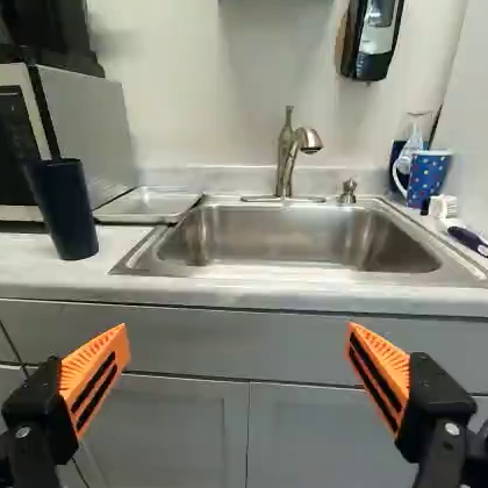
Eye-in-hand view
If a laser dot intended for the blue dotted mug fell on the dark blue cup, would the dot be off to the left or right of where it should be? left
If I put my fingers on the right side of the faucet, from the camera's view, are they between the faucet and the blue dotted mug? yes
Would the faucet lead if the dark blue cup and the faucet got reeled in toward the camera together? no
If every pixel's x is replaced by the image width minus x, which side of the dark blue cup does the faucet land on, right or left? left
